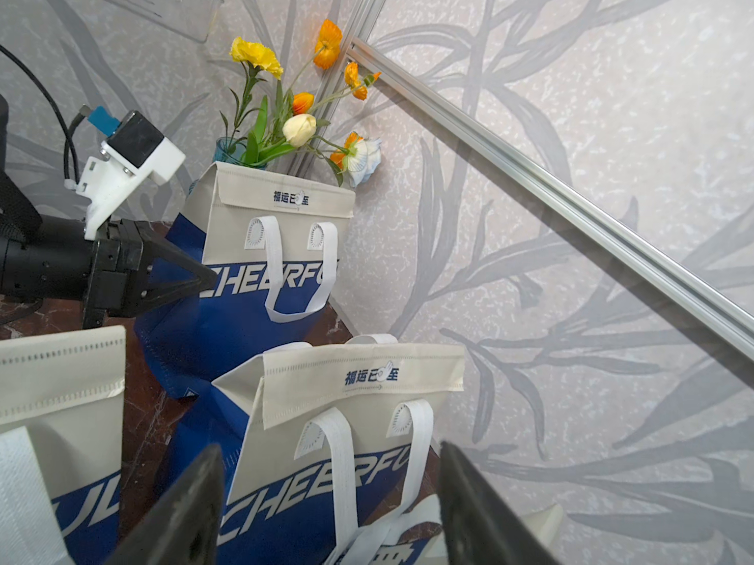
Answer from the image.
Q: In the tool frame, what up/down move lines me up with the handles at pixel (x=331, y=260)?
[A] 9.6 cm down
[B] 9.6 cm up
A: [A]
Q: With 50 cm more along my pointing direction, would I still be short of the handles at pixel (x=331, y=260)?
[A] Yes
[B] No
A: [B]
